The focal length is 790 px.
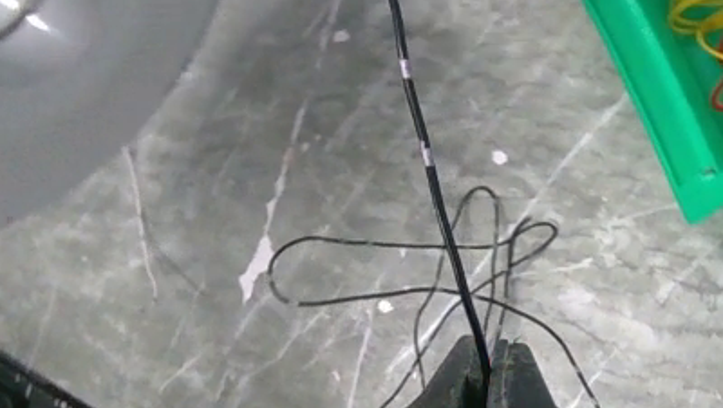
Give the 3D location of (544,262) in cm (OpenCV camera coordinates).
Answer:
(8.4, 2.7, 35.3)

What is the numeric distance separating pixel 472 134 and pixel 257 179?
0.429 ft

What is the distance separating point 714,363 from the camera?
30.7 centimetres

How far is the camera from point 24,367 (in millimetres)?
551

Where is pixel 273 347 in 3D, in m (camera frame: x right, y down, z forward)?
(-0.045, 0.078, 0.436)

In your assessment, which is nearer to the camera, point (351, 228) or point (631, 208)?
point (631, 208)

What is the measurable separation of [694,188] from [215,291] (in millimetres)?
278

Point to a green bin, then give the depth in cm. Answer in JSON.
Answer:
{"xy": [635, 44], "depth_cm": 29.7}

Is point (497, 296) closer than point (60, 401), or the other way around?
point (497, 296)

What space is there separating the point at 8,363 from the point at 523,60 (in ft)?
1.283

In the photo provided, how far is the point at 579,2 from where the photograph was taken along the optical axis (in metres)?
0.353

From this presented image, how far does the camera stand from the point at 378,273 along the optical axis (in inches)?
15.84

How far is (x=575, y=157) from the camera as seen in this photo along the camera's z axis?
34.9 centimetres

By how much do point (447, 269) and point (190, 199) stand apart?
0.168m

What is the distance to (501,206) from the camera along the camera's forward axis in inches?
14.48

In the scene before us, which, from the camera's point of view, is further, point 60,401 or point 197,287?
point 60,401

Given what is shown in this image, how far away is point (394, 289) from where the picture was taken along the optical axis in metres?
0.397

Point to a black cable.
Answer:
(416, 116)

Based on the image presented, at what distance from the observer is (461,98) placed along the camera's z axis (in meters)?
0.383
